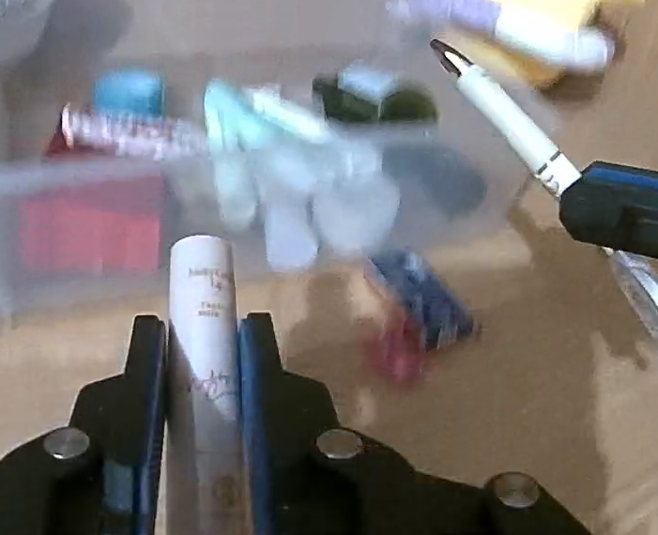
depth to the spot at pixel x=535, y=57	34.3 cm
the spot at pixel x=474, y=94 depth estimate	17.1 cm
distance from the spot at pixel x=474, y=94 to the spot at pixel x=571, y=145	25.3 cm
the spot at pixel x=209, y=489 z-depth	10.1 cm
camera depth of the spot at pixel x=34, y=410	17.7 cm
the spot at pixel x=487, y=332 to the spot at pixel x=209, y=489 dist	17.5 cm
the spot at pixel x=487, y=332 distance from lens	25.0 cm
